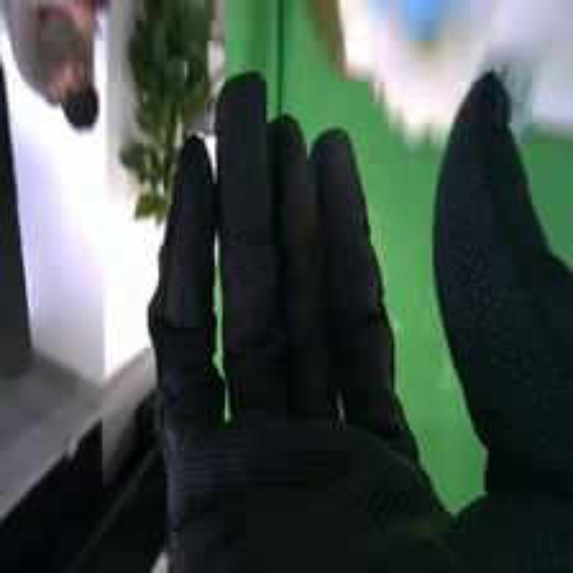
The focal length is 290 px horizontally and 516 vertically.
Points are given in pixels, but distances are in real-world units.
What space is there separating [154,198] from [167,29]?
815 mm

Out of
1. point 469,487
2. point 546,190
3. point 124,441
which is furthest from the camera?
point 124,441

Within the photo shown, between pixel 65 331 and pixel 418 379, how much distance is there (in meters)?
2.95

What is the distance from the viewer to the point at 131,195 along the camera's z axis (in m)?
2.62

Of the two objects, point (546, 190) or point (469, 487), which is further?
point (469, 487)

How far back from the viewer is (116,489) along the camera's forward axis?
2.69 metres

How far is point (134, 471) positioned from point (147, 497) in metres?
0.60

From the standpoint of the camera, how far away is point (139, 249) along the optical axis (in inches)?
111.34

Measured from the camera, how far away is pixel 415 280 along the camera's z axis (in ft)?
3.88

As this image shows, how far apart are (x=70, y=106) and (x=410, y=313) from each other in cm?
186.9

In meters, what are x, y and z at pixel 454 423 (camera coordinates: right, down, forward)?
(0.702, 0.333, 1.221)

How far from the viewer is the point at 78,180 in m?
2.38

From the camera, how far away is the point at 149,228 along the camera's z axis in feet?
9.58

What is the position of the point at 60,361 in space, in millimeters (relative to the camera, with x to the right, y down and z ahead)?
(-2143, 409, 2679)

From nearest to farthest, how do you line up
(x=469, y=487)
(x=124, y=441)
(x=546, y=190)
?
(x=546, y=190)
(x=469, y=487)
(x=124, y=441)

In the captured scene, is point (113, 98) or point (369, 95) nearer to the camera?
point (369, 95)

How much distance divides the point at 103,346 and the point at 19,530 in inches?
35.41

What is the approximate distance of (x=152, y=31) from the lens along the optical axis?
91.70 inches

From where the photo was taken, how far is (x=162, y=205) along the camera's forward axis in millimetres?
2653

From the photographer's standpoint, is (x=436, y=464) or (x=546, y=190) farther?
(x=436, y=464)

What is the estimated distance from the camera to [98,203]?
2.39 metres

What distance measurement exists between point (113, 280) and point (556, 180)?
2.98 m

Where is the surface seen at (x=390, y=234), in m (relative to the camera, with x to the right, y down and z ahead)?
(0.415, -0.116, 1.185)
